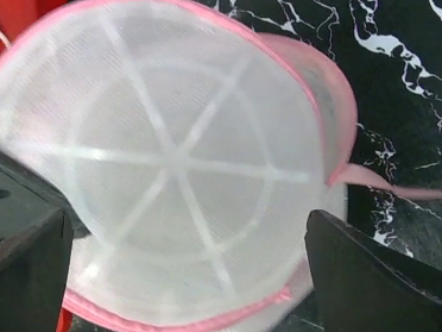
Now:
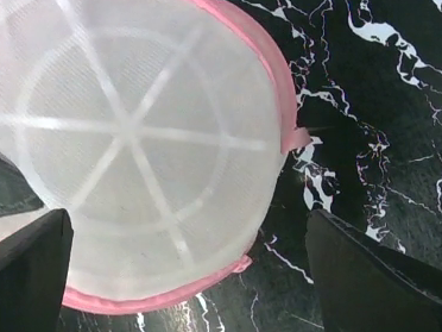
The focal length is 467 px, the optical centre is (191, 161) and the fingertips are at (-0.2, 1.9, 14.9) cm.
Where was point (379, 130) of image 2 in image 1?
[386, 138]
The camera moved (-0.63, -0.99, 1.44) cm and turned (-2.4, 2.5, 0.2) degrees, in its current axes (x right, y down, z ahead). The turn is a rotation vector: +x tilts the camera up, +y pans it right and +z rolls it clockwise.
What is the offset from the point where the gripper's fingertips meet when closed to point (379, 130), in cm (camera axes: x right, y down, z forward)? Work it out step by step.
Same point in image 1: (386, 138)
Lens distortion: small
Corrected for the turn = (386, 138) rotated by (2.4, -2.5, -0.2) degrees = (363, 118)
Disparity in x = 363 - 379 = -16 px
Pixels from centre = 363 - 191 = 172 px
Depth = (focal length * move right - pixels from centre * move ahead) / disparity = (467 * (-0.63) - 172 * 1.44) / (-16) = (-294.21 - 247.68) / (-16) = -541.89 / (-16) = 33.9 cm
Right of the camera ~ 13.8 cm
Down from the camera ~ -2.2 cm
From the fingertips = (right, down, depth) - fingertips = (13.8, -2.2, 33.9) - (-0.2, 1.9, 14.9) = (14.0, -4.1, 19.0) cm
Is that point where the fingertips would close? no
